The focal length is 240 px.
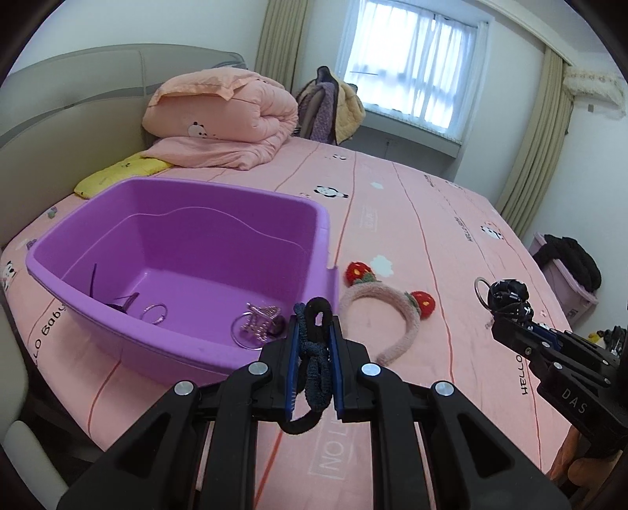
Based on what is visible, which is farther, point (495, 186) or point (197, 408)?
point (495, 186)

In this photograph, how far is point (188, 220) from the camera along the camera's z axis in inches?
13.61

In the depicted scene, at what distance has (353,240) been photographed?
0.612 m

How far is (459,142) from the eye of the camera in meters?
2.003

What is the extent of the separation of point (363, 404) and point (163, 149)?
43.92 inches

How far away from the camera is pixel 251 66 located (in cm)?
170.1

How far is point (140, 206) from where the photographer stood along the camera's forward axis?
332 millimetres

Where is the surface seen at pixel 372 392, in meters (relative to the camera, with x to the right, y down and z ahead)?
(0.019, 0.044, 0.071)

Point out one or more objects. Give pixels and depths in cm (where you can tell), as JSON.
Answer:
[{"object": "folded pink duvet", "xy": [224, 118], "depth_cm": 77.3}, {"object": "ring", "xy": [155, 312]}, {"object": "silver hair clip", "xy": [261, 316], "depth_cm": 35.5}, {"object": "yellow pillow", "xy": [122, 177]}, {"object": "purple bin", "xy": [118, 314]}, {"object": "pink fuzzy headband", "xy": [393, 306], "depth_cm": 44.5}]

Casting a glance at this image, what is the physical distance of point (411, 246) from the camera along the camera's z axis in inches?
25.20

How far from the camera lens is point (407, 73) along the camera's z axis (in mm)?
2004

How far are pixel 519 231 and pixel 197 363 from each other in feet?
9.771

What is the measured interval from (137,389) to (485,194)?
290.4 cm

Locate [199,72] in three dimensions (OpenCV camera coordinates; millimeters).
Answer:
(-477, -786, 675)

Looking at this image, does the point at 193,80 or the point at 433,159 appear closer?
the point at 193,80

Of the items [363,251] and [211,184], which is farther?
[363,251]

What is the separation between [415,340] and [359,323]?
10.7 centimetres

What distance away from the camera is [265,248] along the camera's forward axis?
360 millimetres
